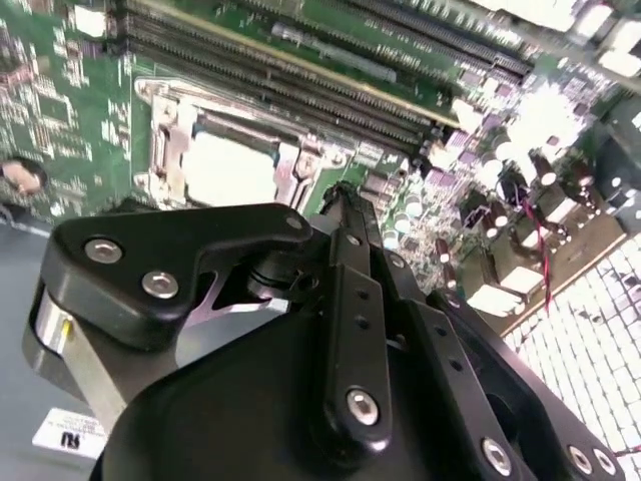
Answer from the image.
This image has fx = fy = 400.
Say the depth of the surface at x=277, y=277. Use cm.
11 centimeters
Say the depth of the surface at x=205, y=143. Use cm.
19 centimeters
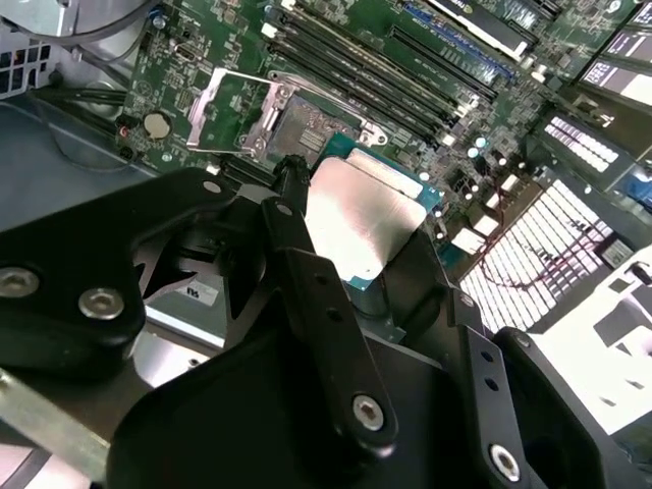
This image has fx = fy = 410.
Say the depth of the surface at x=424, y=164. Use cm.
33 centimeters
Say the depth of the surface at x=169, y=391. Use cm.
6 centimeters
